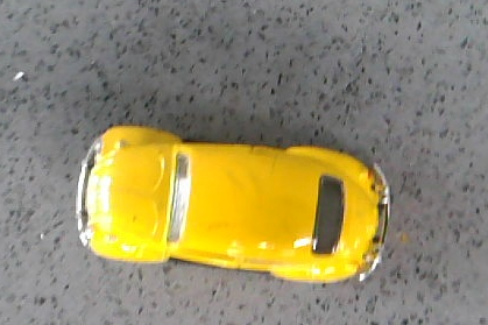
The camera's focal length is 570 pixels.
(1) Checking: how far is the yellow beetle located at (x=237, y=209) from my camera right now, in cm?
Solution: 18.3 cm.
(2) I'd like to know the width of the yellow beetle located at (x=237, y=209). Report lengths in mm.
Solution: 41 mm.
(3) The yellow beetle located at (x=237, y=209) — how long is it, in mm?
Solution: 110 mm.
